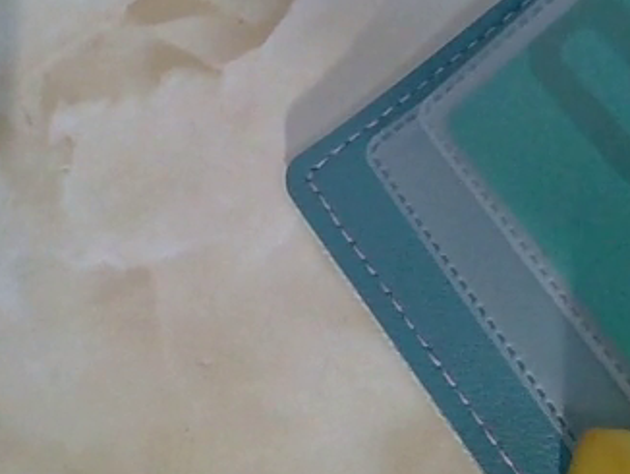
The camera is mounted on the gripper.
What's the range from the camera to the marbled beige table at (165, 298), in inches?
About 4.5 inches.
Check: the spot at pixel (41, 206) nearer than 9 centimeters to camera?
No.
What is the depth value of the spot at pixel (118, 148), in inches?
About 4.7 inches.
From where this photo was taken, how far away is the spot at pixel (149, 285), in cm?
About 11.5 centimeters.
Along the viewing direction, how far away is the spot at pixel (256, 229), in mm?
About 114 millimeters.
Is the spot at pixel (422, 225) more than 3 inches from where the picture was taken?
Yes.
